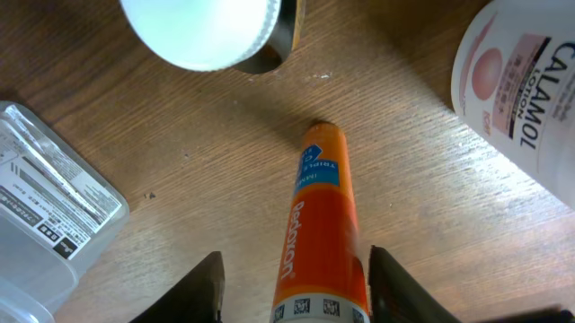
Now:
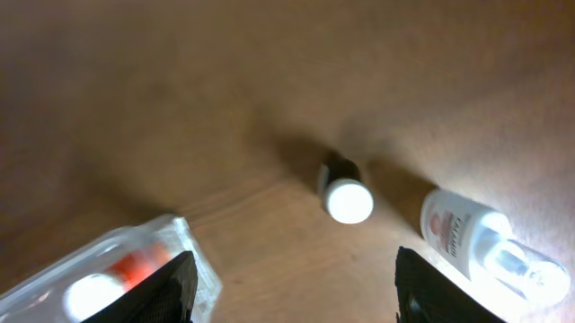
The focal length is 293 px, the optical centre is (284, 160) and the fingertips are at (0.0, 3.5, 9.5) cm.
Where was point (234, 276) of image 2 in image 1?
[146, 188]
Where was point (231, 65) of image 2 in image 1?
out of view
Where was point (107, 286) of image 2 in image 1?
out of view
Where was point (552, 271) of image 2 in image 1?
out of view
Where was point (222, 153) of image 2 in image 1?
out of view
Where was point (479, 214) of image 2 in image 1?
out of view
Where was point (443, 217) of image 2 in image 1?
[513, 52]
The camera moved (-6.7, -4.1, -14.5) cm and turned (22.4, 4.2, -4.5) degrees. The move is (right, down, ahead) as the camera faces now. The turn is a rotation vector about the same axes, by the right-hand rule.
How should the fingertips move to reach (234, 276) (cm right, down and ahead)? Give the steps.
Match in image 1: (146, 188)
Lens distortion: small
Corrected for the turn = (146, 188) rotated by (-22.4, -4.2, 4.5) degrees = (93, 304)
Disparity in x = 93 − 234 = -141 px
Pixels from centre = 93 − 284 = -191 px
Depth = (focal length × move right − pixels from centre × move ahead) ÷ disparity = (293 × (-6.7) − (-191) × (-14.5)) ÷ (-141) = (-1963.1 − 2769.5) ÷ (-141) = -4732.6 ÷ (-141) = 33.6 cm
Right of the camera ≈ -5.8 cm
Down from the camera ≈ 13.4 cm
Offset = (right, down, depth) − fingertips = (-5.8, 13.4, 33.6) − (0.0, 3.5, 9.5) = (-5.8, 9.9, 24.1) cm
Would closing now pinch that exact spot? no
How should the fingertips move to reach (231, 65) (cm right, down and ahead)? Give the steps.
Match in image 1: out of view, so can't triangulate
Depth ≈ 31.4 cm
Right of the camera = (x − centre x) × depth ÷ focal length = (231 − 284) × 31.4 ÷ 293 = -5.7 cm
Down from the camera = (y − centre y) × depth ÷ focal length = (65 − 160) × 31.4 ÷ 293 = -10.2 cm
Offset = (right, down, depth) − fingertips = (-5.7, -10.2, 31.4) − (0.0, 3.5, 9.5) = (-5.7, -13.7, 21.9) cm
Would closing now pinch that exact spot? no
